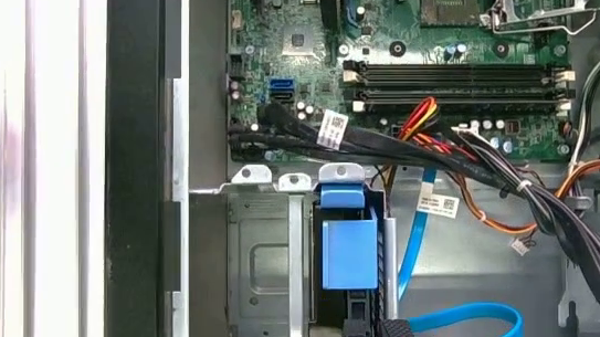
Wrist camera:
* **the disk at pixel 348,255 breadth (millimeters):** 21
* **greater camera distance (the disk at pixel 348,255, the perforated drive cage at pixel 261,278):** perforated drive cage
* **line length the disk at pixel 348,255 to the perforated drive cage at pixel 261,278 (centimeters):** 17
